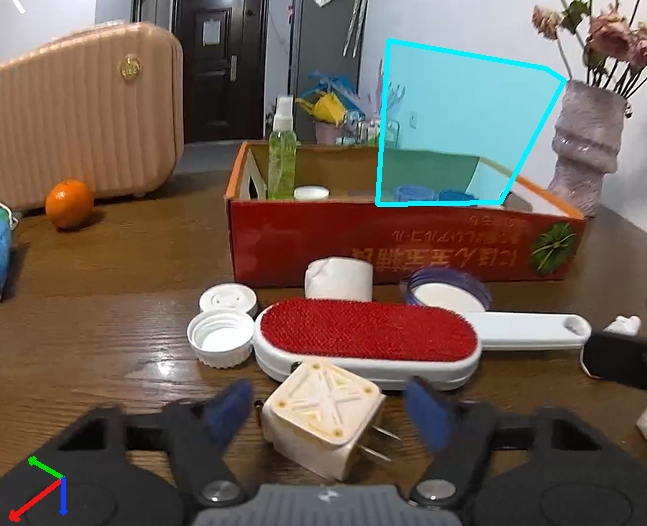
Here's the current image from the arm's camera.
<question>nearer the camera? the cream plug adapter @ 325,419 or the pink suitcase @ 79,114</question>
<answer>The cream plug adapter</answer>
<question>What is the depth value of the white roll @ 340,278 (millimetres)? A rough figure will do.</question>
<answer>226 mm</answer>
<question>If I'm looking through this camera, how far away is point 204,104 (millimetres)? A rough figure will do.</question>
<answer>4190 mm</answer>
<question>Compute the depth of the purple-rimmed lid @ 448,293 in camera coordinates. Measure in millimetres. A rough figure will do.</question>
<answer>282 mm</answer>
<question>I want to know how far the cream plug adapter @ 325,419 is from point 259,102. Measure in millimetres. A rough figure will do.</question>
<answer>4753 mm</answer>
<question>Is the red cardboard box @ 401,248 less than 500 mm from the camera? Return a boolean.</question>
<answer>True</answer>
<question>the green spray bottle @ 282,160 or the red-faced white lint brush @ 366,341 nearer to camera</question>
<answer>The red-faced white lint brush</answer>
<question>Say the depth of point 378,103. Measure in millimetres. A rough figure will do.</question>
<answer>2306 mm</answer>
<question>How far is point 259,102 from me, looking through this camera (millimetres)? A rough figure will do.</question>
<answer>4325 mm</answer>
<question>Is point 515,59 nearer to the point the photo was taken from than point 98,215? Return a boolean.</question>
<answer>False</answer>
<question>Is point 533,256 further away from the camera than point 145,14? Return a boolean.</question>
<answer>False</answer>
